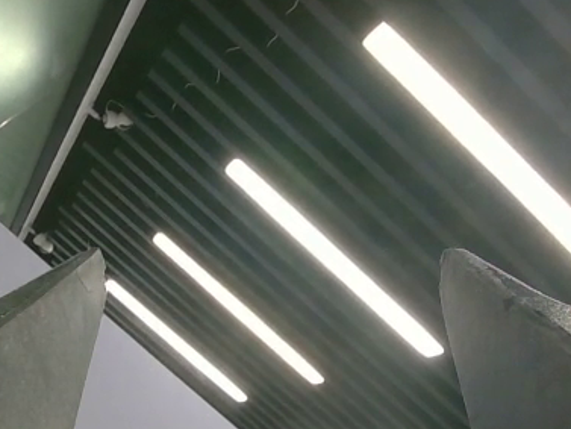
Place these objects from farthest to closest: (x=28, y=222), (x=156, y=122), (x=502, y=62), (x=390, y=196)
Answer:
(x=28, y=222)
(x=156, y=122)
(x=390, y=196)
(x=502, y=62)

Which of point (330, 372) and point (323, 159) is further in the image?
point (330, 372)

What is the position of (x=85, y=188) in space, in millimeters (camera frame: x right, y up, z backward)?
(-1530, 198, -4493)

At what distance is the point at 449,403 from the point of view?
11.485ft

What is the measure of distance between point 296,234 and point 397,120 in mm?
1056

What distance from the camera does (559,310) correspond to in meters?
0.103

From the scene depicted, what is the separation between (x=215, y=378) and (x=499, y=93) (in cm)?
330.8

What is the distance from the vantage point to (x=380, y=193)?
305.4 centimetres

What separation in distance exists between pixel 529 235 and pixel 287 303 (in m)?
1.724

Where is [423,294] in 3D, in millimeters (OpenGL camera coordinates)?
(733, -425, -3183)

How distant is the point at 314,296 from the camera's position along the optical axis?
3.696 m

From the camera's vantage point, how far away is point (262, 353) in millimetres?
4286

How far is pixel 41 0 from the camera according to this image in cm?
253.3

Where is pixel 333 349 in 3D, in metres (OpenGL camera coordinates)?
(0.310, -0.862, -3.843)

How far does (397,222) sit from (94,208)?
2.546 meters

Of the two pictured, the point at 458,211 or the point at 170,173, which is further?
the point at 170,173

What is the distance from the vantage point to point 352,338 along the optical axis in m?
3.698

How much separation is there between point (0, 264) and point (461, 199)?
85.84 inches

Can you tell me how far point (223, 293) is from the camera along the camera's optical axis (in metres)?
4.179

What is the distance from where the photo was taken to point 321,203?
3.259 metres

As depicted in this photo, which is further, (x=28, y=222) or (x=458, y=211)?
(x=28, y=222)

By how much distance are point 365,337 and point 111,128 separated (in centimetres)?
211.3

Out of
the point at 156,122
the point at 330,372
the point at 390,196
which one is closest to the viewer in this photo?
the point at 390,196
